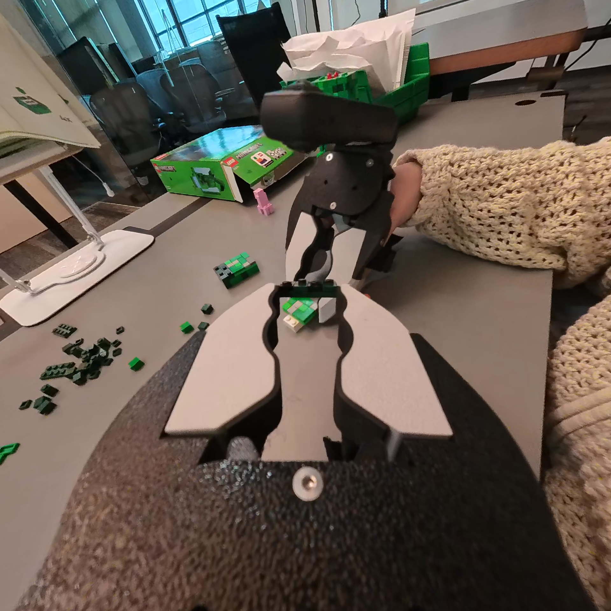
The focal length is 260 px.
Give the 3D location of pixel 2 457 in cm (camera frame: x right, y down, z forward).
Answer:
(-26.1, 13.1, 22.0)

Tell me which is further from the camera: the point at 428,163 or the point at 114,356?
the point at 114,356

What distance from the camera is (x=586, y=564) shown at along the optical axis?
15.0cm

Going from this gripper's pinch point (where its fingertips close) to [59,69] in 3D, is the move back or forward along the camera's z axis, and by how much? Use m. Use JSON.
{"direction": "forward", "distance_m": 2.304}

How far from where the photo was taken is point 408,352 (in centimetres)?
8.6

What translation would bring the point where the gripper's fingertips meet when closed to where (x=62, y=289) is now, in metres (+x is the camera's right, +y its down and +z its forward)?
(-0.383, -0.016, 0.260)

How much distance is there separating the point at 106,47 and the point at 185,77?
92.10 inches

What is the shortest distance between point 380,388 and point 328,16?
4.828 meters

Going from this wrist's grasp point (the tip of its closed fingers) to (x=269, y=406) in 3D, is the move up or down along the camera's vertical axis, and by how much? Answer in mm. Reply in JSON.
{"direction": "down", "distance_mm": 37}

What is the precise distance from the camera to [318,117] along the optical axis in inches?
5.69

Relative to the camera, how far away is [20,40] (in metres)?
0.366

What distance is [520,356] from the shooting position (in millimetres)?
191

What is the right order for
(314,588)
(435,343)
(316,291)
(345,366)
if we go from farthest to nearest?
(435,343) → (316,291) → (345,366) → (314,588)

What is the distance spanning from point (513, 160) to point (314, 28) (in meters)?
4.522

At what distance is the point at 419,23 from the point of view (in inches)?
116.74

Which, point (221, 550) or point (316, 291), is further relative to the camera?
point (316, 291)

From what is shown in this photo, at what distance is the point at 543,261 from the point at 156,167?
72.5 centimetres

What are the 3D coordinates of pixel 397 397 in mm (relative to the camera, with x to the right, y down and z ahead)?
(25, 25, 71)

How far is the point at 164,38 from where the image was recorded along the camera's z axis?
4.294m

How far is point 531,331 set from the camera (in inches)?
7.96

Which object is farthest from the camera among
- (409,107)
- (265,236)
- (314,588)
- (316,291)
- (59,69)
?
(59,69)

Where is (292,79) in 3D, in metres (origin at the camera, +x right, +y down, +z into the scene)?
(-0.031, -0.542, 0.614)

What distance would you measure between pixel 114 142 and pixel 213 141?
3.095 metres

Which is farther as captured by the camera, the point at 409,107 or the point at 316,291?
the point at 409,107

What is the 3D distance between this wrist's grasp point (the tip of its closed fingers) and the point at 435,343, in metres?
0.134

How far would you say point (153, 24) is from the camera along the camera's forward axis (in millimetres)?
4228

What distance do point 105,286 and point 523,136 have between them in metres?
0.728
